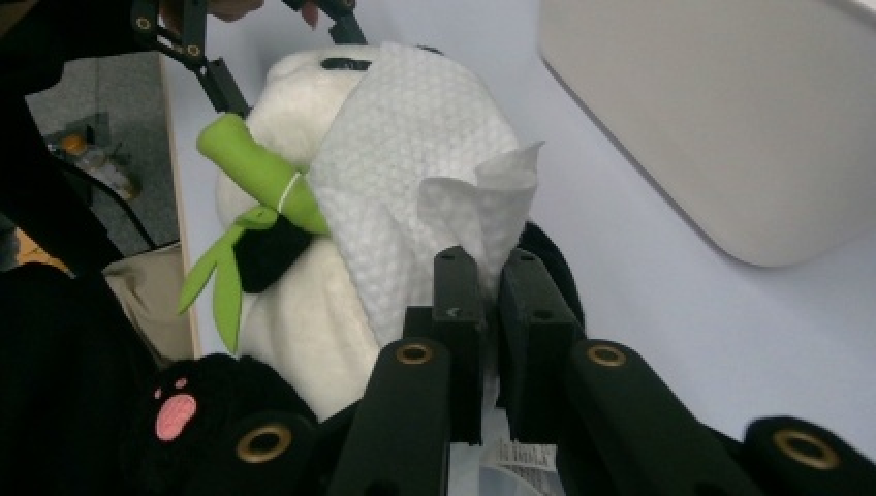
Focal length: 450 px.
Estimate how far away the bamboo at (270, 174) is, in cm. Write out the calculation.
Real size ~ 1.7 cm
Edge pixels: (251, 196), (283, 160)
Size in the image = sqrt((283 - 251)**2 + (196 - 160)**2) = 48 px
Distance = focal length * real size / size in the image = 450 * 1.7 / 48 = 15.9 cm
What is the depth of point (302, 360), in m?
0.15
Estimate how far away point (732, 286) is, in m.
0.26
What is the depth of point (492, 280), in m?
0.10
